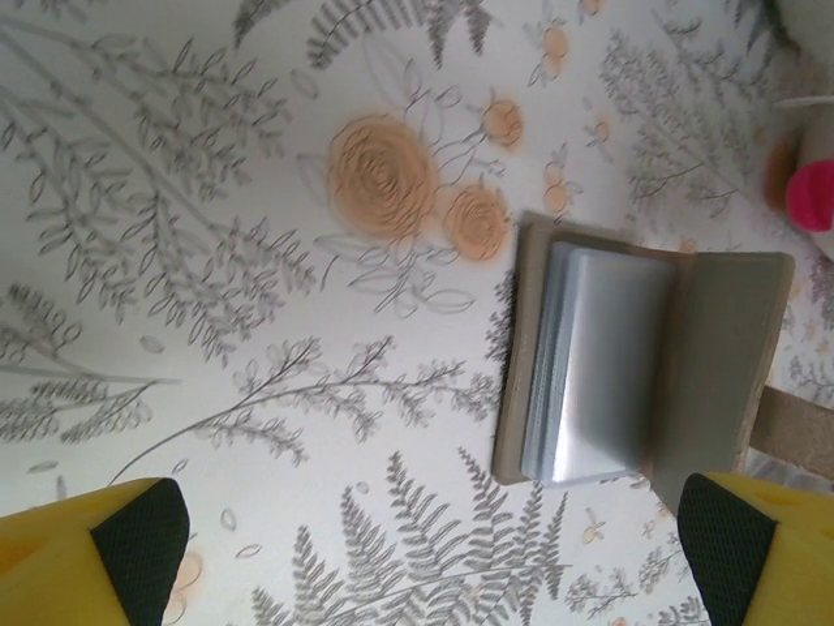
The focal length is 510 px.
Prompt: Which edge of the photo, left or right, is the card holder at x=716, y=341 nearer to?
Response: right

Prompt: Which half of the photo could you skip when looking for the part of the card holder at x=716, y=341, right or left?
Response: left

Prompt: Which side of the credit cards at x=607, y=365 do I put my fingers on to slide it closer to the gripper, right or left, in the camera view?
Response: right

